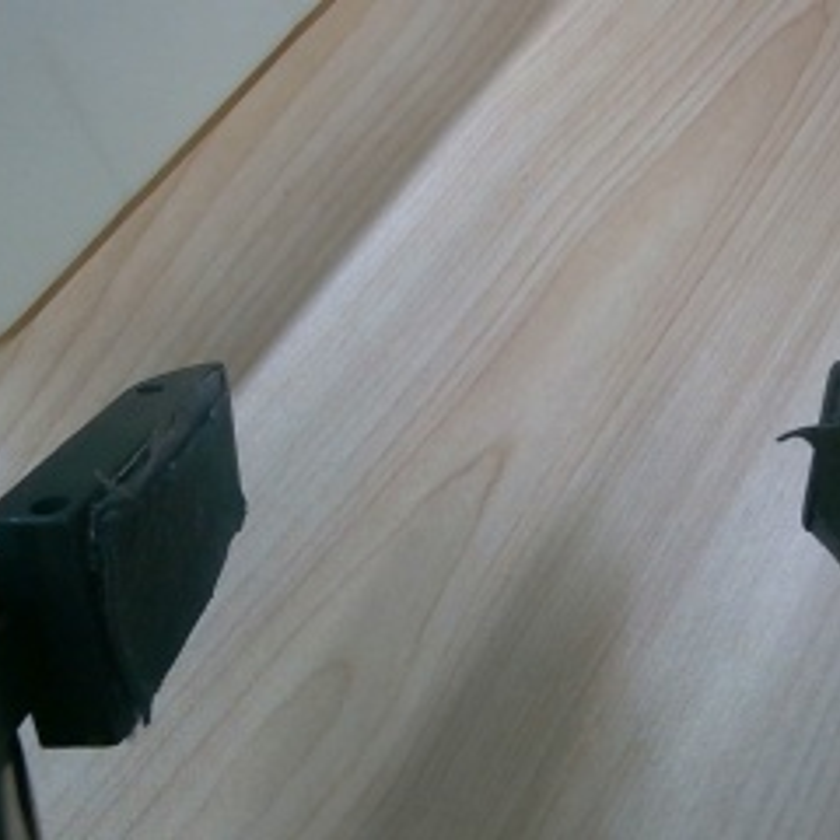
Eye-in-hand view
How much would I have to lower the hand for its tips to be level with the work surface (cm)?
4.2cm
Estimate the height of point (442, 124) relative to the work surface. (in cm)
0.0cm
